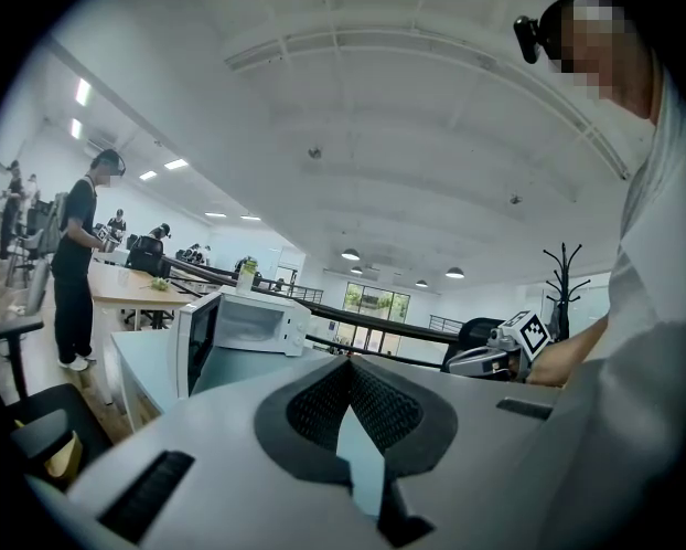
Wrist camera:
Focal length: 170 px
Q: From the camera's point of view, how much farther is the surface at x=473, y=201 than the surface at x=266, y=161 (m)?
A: ~0.41 meters
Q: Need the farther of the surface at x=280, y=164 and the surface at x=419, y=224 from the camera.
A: the surface at x=419, y=224
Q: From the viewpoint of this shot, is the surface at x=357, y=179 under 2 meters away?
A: no
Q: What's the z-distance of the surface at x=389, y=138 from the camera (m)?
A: ~2.17 meters
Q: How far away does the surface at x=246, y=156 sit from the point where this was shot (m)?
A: ~1.99 meters
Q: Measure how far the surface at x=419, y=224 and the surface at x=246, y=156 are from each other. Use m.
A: ~4.18 meters
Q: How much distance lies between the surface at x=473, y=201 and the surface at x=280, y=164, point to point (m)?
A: ~4.00 meters
